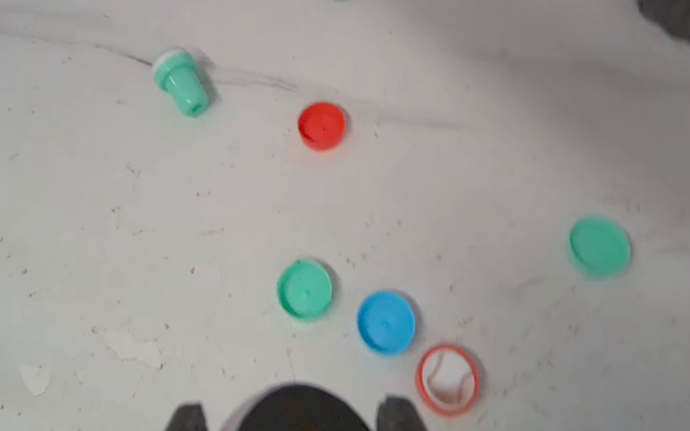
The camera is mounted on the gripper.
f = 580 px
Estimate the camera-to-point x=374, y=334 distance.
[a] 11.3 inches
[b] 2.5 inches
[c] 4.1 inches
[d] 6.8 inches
[a]
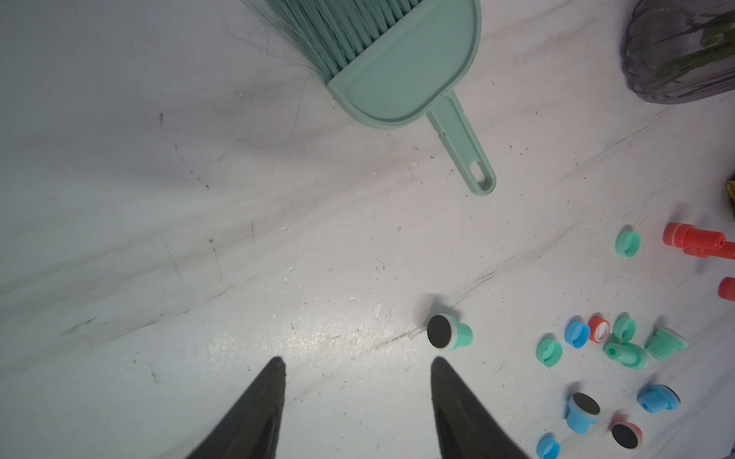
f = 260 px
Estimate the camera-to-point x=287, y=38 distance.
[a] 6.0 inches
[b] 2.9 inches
[a]
